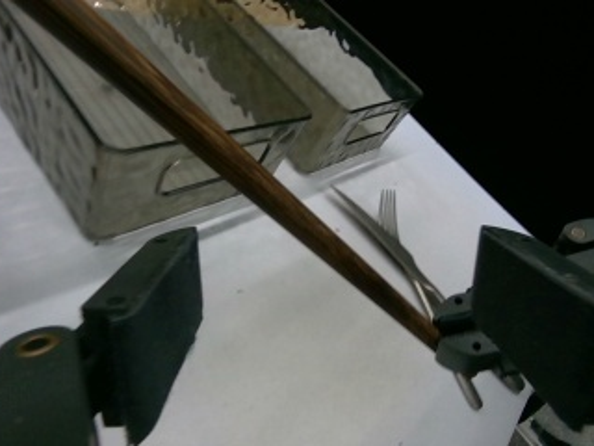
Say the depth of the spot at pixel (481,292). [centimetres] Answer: approximately 9.2 centimetres
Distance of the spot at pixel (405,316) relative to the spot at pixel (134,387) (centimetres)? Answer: approximately 8.3 centimetres
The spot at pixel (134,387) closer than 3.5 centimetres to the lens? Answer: no
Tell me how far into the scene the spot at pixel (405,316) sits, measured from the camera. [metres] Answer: approximately 0.124 metres
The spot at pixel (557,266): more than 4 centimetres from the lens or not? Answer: yes
